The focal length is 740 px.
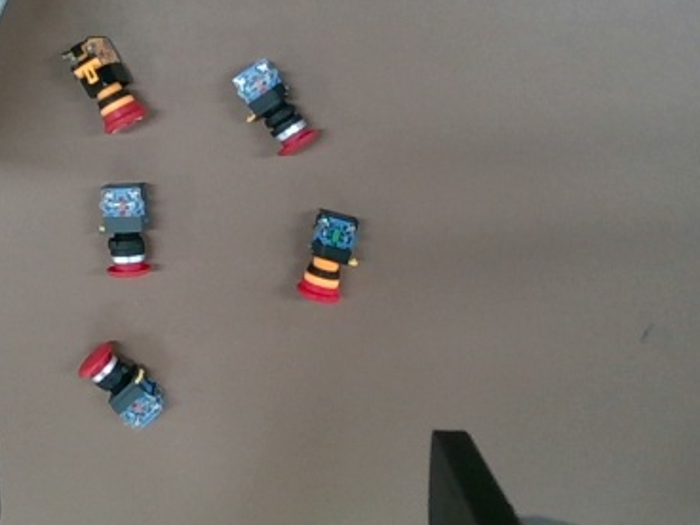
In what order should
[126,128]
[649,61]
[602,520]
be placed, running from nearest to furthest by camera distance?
[126,128], [649,61], [602,520]

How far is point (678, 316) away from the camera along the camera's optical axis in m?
0.712

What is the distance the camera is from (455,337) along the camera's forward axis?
0.693m

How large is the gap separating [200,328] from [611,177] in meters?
0.385

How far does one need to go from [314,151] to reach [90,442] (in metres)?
0.342

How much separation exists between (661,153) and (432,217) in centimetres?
20.5

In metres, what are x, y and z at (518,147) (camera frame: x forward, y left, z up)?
(0.650, -0.143, 0.100)

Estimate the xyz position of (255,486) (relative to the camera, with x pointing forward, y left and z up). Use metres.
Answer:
(0.712, 0.091, -0.210)

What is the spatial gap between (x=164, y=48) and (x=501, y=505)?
0.541 metres

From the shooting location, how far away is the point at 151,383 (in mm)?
666

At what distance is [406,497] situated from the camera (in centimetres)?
73.3

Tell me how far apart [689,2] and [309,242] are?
377 millimetres

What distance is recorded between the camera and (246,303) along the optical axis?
66.0 centimetres

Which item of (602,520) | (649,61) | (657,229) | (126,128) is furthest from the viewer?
(602,520)

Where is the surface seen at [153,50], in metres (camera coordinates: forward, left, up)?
(0.589, 0.164, 0.177)

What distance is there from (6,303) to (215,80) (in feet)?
0.900

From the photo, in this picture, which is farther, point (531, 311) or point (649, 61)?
point (531, 311)

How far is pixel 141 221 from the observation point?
60.6 centimetres

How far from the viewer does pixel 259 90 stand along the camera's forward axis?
1.918ft

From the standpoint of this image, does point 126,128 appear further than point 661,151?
No

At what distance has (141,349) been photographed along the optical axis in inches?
26.01

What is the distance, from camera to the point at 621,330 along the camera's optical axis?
709 millimetres

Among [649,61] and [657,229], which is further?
[657,229]
